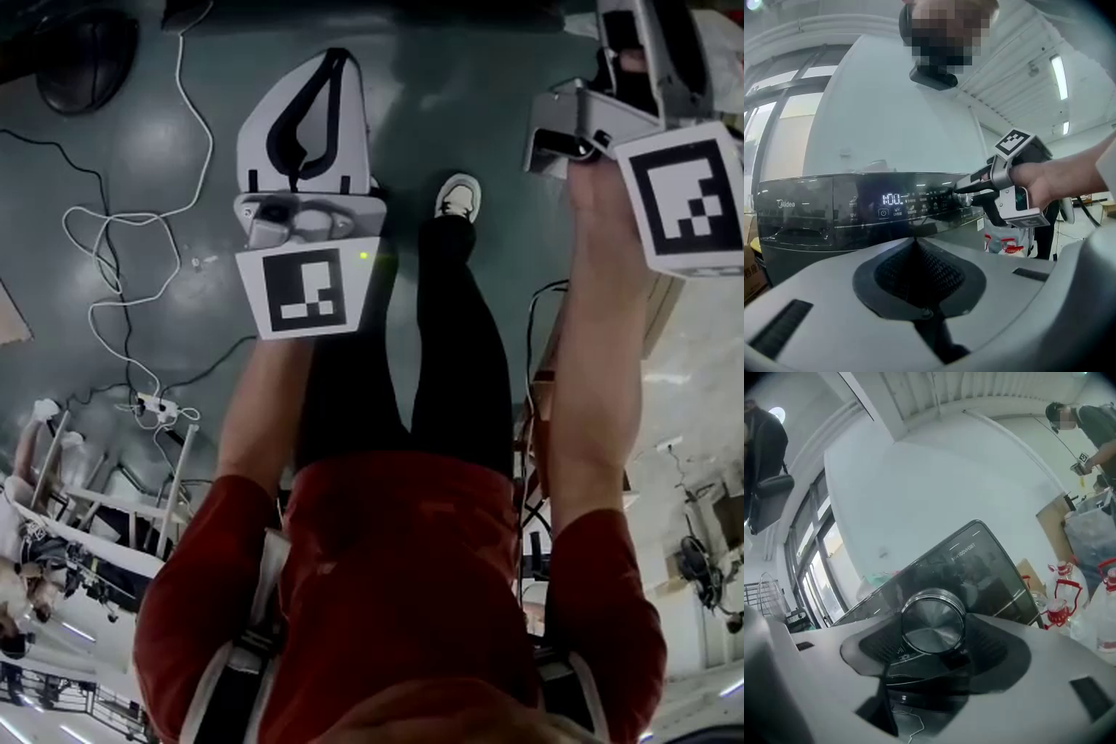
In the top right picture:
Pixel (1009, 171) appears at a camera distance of 15.2 cm.
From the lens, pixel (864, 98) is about 92.9 cm away.
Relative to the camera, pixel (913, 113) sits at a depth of 123.5 cm.
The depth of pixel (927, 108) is 136.4 cm.
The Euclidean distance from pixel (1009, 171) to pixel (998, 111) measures 356.3 cm.
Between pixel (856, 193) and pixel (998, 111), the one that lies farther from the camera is pixel (998, 111).
